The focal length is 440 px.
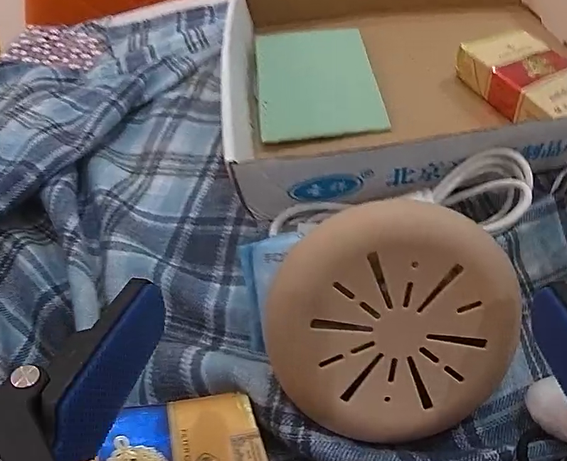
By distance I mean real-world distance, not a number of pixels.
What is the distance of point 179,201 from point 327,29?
15.1 centimetres

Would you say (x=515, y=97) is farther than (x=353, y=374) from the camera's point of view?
Yes

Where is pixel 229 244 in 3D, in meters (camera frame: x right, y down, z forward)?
(-0.025, 0.007, 0.201)

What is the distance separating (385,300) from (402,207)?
0.028 meters

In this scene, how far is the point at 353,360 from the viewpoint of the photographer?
0.422 feet

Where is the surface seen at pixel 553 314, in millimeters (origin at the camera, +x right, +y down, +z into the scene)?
(65, 23, 92)

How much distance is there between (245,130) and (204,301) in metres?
0.083

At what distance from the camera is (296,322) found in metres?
0.128

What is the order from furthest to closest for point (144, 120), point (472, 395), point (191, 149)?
point (144, 120)
point (191, 149)
point (472, 395)

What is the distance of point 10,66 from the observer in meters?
0.280

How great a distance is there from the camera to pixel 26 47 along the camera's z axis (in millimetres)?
297

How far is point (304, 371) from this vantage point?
0.129 metres

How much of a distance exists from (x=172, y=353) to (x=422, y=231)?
10.3cm

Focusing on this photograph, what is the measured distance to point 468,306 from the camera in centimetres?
12.4

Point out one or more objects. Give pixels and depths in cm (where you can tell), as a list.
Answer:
- tan round disc (392, 322): 12.8 cm
- coiled white cable (481, 187)
- hard gold-and-red cigarette pack (531, 83): 19.8 cm

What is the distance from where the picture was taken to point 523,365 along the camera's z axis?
14.3 centimetres

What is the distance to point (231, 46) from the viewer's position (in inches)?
8.82

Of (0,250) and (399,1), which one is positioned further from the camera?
(399,1)
